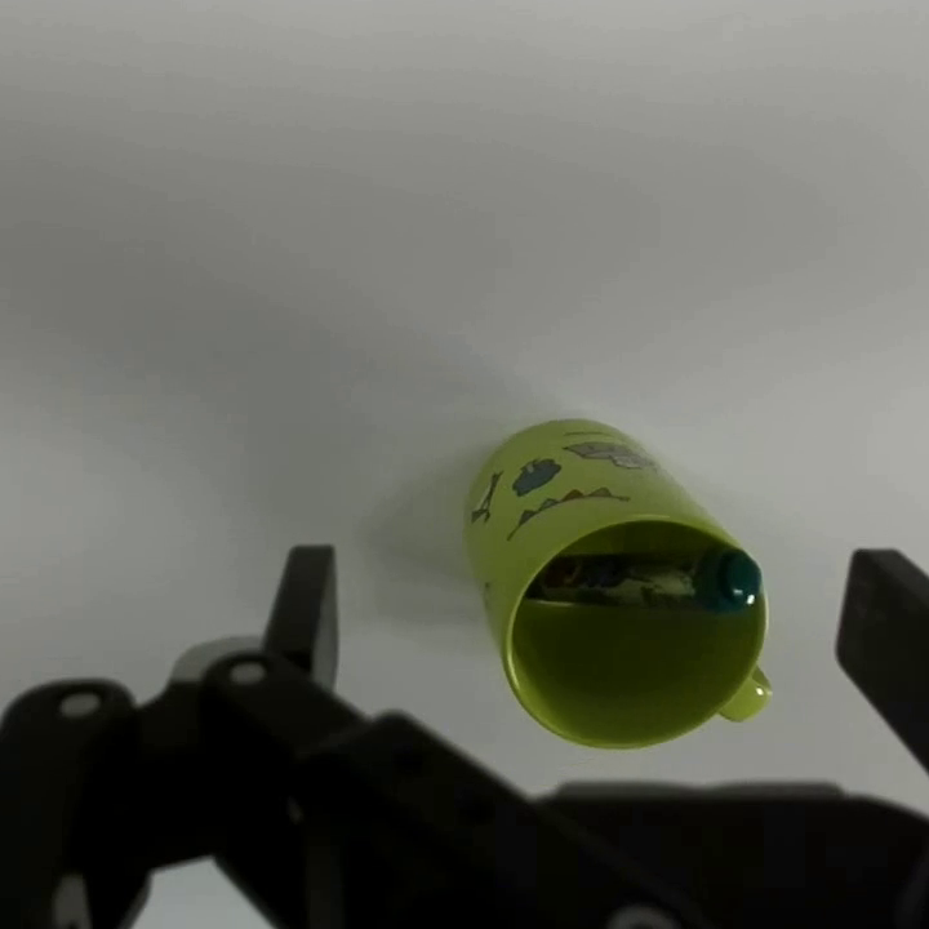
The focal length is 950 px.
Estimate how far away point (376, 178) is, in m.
0.329
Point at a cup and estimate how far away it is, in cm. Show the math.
Location: (622, 672)
Endpoints: (566, 421), (669, 738)
Apparent size = √((669 - 566)² + (738 - 421)²) = 333 px
Real size ≈ 11.9 cm
Distance from the camera = focal length × real size / apparent size = 950 × 11.9 / 333 = 33.9 cm
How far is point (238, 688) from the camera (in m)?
0.112
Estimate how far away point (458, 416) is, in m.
0.363
